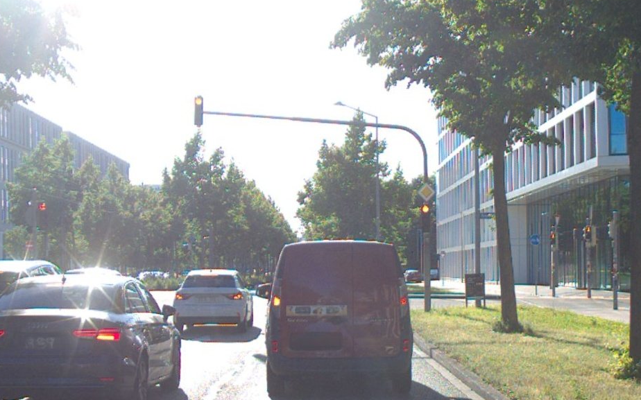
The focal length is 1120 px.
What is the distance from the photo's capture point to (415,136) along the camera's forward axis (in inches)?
1338

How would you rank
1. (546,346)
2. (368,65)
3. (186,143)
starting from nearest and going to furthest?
1. (546,346)
2. (368,65)
3. (186,143)

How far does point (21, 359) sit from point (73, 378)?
0.54m

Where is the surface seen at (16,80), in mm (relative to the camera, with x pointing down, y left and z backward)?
(-2549, 6795, -25569)

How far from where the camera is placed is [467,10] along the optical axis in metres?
15.7

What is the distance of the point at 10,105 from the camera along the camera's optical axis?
913 inches

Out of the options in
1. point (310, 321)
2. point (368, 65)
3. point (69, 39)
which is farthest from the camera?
point (368, 65)

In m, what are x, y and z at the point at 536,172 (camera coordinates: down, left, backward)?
(-1.85, -15.14, -78.07)

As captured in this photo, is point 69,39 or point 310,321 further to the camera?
point 69,39

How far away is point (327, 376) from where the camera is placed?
1312 cm

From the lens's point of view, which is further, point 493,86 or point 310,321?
point 493,86

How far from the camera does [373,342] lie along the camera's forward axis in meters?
12.8

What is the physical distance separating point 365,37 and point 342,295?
10.6 m

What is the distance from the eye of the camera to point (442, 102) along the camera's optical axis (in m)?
25.1

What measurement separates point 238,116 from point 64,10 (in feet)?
34.9

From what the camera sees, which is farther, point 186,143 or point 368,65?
point 186,143

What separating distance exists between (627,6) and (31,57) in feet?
44.4

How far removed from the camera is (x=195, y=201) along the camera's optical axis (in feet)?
261

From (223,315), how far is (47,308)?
15.0m

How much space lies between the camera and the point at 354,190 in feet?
253

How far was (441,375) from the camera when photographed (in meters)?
16.0

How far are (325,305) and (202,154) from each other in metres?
67.9

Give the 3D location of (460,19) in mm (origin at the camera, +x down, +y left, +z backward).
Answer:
(-2422, -1968, -15839)
